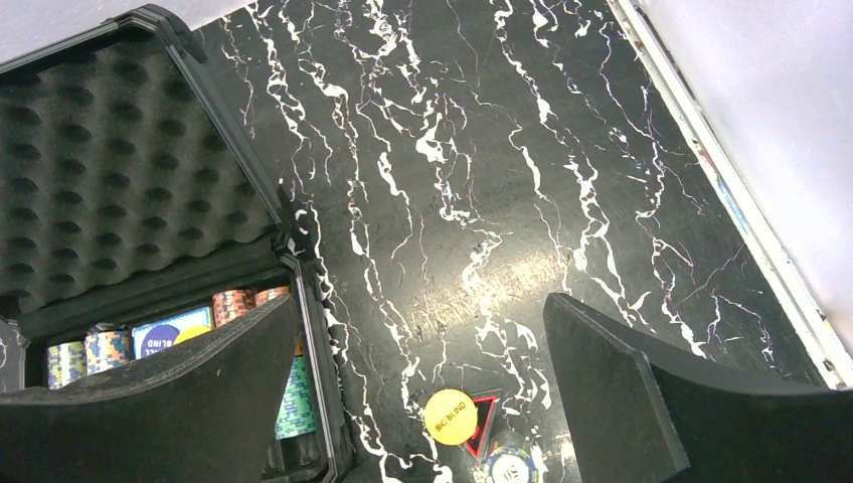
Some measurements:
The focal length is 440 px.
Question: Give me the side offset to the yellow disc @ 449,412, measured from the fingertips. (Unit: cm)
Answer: Right 3 centimeters.

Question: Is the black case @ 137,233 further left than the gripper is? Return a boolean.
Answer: True

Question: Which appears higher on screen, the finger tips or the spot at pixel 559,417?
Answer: The finger tips.

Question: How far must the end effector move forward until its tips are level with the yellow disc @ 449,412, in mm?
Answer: Approximately 56 millimeters.

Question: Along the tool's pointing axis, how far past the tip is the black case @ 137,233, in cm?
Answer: Approximately 20 centimeters.

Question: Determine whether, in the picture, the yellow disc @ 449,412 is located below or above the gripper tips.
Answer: Below.

